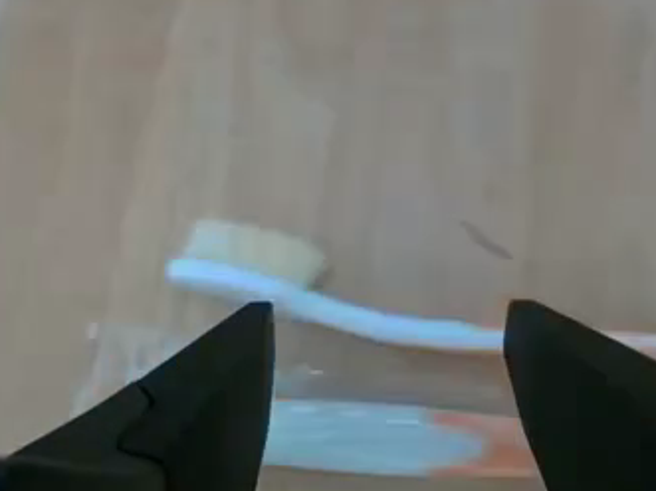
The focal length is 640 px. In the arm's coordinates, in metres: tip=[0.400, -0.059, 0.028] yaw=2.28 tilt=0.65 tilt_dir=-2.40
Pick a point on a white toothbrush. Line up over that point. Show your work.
White toothbrush: at (405, 323)
Going straight down, the gripper lands at: (378, 342)
Gap right in the picture: about 0.005 m
Gap up in the picture: about 0.003 m
Picture right, in the arm's axes = (cos(yaw), sin(yaw)) = (cos(2.28), sin(2.28)) = (-0.651, 0.759)
Picture up, in the arm's axes = (-sin(yaw), cos(yaw)) = (-0.759, -0.651)
Move = gap right * picture right + gap up * picture up = 0.005 * (-0.651, 0.759) + 0.003 * (-0.759, -0.651) = (-0.006, 0.002) m
Target = tip + move = (0.400, -0.059) + (-0.006, 0.002) = (0.394, -0.057) m
Distance to move = sqrt((-0.006)^2 + 0.002^2) = 0.006 m
Lined up before moving (within 0.02 m)? 0.006 < 0.02, so yes
